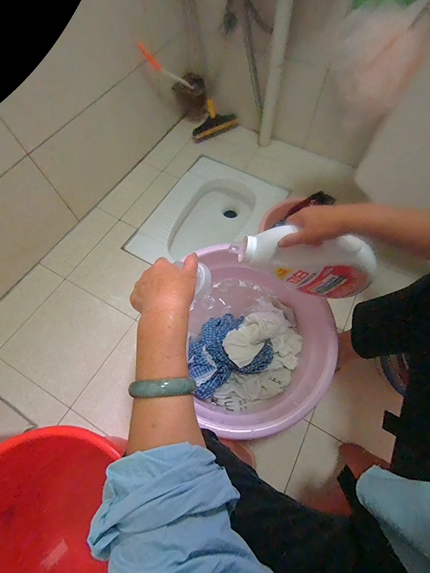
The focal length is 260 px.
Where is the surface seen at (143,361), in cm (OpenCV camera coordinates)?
(-7.2, 7.5, 25.9)

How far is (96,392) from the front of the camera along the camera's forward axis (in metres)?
0.72

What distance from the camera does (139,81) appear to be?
2.984 ft

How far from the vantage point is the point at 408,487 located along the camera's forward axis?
0.31 m

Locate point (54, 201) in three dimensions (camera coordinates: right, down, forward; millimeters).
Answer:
(-510, -269, 815)

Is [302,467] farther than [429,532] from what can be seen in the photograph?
Yes

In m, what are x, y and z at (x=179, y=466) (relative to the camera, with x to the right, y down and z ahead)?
(-0.028, 0.145, 0.207)

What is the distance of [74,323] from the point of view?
796mm

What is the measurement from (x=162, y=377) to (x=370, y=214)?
34.5 cm

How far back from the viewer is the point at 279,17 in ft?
2.47

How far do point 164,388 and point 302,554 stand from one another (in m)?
0.25

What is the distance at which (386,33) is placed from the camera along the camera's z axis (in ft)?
1.53

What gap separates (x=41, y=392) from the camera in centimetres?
71.5

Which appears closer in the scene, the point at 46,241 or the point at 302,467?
the point at 302,467

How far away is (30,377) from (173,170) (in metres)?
0.88

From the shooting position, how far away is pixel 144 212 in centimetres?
97.2

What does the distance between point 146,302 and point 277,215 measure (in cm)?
68.9

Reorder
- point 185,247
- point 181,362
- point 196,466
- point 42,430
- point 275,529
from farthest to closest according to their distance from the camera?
point 185,247, point 42,430, point 275,529, point 181,362, point 196,466

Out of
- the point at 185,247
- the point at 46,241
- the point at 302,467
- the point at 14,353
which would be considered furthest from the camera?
the point at 185,247

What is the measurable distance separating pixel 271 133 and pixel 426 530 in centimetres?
122.0

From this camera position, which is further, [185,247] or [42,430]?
[185,247]

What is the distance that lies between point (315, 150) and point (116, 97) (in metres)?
0.75

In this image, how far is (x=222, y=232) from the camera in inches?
45.95
